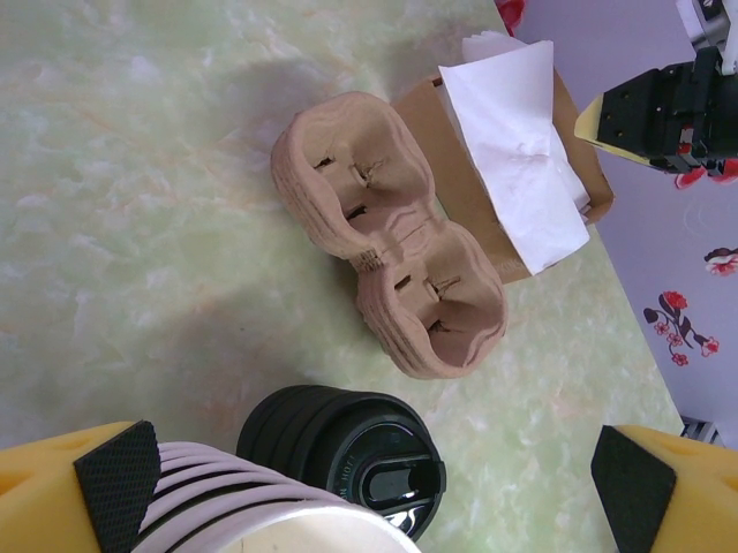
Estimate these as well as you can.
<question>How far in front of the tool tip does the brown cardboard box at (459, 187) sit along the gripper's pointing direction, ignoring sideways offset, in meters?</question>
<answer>0.337</answer>
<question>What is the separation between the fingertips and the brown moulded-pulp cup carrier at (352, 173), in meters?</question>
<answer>0.283</answer>
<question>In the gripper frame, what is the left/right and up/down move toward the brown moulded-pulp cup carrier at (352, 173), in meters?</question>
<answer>left by 0.020, down by 0.030</answer>
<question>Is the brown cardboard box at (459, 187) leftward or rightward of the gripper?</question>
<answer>right</answer>
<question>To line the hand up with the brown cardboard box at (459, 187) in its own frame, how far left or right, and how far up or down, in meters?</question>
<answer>right by 0.076, down by 0.059</answer>
